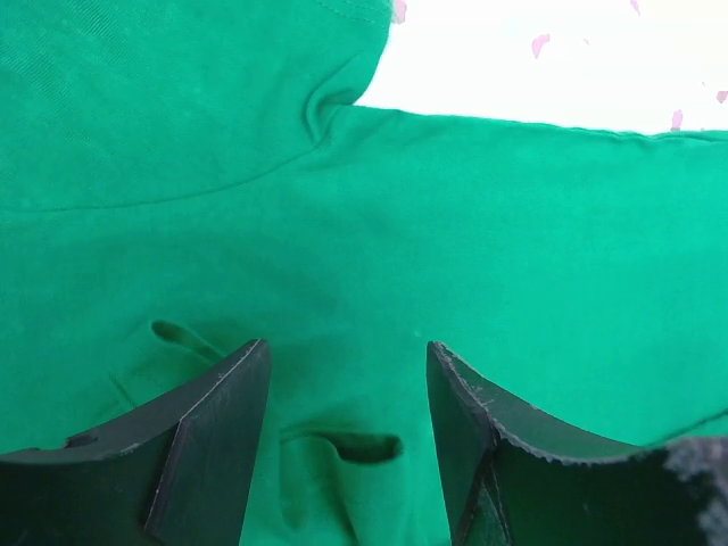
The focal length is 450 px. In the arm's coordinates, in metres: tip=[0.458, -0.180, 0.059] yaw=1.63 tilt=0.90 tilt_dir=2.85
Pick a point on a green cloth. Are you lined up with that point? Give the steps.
Green cloth: at (203, 199)
Going straight down, the gripper lands at: (309, 333)
Gap right in the image ≈ -0.043 m
Gap up in the image ≈ 0.053 m
Image right, in the arm's axes = (cos(yaw), sin(yaw)) = (cos(1.63), sin(1.63)) = (-0.059, 0.998)
Image up, in the arm's axes = (-sin(yaw), cos(yaw)) = (-0.998, -0.059)
Move = gap right × image right + gap up × image up = -0.043 × (-0.059, 0.998) + 0.053 × (-0.998, -0.059) = (-0.050, -0.046) m
Goal = tip + move = (0.458, -0.180) + (-0.050, -0.046) = (0.408, -0.226) m
Distance to move = √((-0.050)² + (-0.046)²) = 0.068 m
Lined up (within 0.02 m)? 0.068 ≥ 0.02, so no
